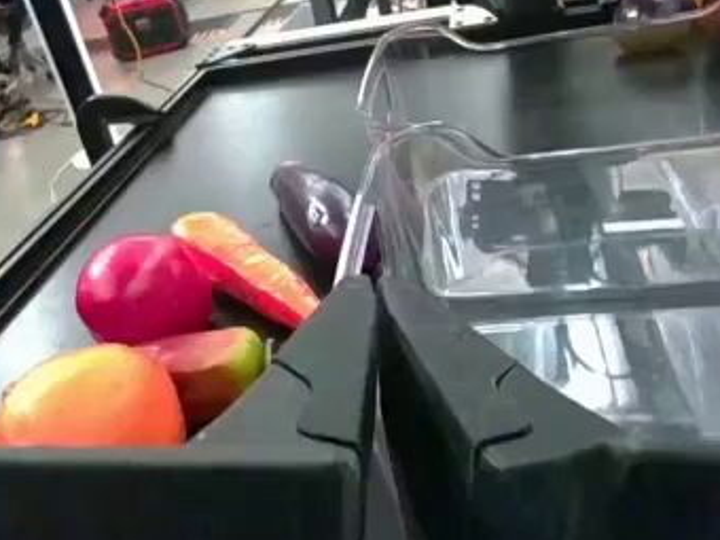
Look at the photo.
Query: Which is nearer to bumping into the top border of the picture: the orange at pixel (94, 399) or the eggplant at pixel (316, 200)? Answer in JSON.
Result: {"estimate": "the eggplant"}
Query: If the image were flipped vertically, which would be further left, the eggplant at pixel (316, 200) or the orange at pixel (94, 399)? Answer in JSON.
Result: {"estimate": "the orange"}
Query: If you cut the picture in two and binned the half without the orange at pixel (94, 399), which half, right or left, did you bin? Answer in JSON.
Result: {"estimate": "right"}
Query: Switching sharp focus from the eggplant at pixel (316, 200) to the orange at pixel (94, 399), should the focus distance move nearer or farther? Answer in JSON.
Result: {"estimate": "nearer"}
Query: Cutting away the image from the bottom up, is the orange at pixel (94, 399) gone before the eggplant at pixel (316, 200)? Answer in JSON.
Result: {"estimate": "yes"}
